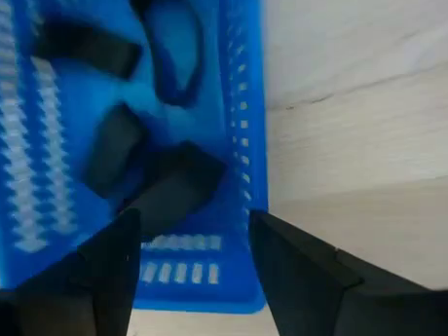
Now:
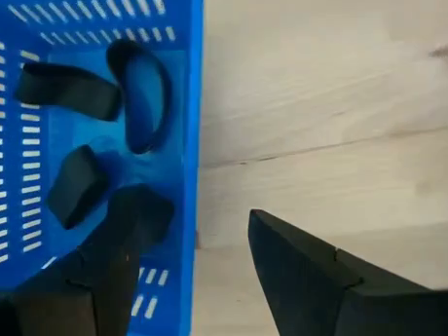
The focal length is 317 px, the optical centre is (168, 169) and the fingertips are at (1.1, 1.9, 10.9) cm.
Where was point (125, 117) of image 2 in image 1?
[153, 69]
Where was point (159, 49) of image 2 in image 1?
out of view
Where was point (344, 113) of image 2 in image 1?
[413, 35]
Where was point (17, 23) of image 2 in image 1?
out of view
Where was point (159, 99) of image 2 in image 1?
[191, 45]
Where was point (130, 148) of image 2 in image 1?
[166, 101]
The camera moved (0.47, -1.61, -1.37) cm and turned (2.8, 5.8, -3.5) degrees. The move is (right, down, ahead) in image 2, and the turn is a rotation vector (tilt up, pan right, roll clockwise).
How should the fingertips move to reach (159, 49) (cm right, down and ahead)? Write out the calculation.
Same point in image 1: out of view, so can't triangulate
Depth ≈ 17.2 cm
Right of the camera = (x − centre x) × depth / focal length = (159 − 168) × 17.2 / 317 = -0.5 cm
Down from the camera = (y − centre y) × depth / focal length = (49 − 169) × 17.2 / 317 = -6.5 cm
Offset = (right, down, depth) − fingertips = (-0.5, -6.5, 17.2) − (1.1, 1.9, 10.9) = (-1.6, -8.4, 6.3) cm
Is that point where the fingertips would close? no
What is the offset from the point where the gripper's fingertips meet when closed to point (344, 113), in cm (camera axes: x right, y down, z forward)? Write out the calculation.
Same point in image 1: (413, 35)
Lens distortion: small
Without the rotation = (413, 35) rotated by (-2.8, -5.8, 3.5) degrees = (368, 74)
Parallax in y = 74 − 113 = -39 px
Pixels from centre = 74 − 169 = -95 px
Depth = (focal length × move down − pixels from centre × move ahead) / parallax = (317 × (-1.61) − (-95) × (-1.37)) / (-39) = (-510.37 − 130.15) / (-39) = -640.52 / (-39) = 16.4 cm
Right of the camera = (x − centre x) × depth / focal length = (344 − 168) × 16.4 / 317 = 9.1 cm
Down from the camera = (y − centre y) × depth / focal length = (113 − 169) × 16.4 / 317 = -2.9 cm
Offset = (right, down, depth) − fingertips = (9.1, -2.9, 16.4) − (1.1, 1.9, 10.9) = (8.0, -4.8, 5.5) cm
Is that point where the fingertips would close? no
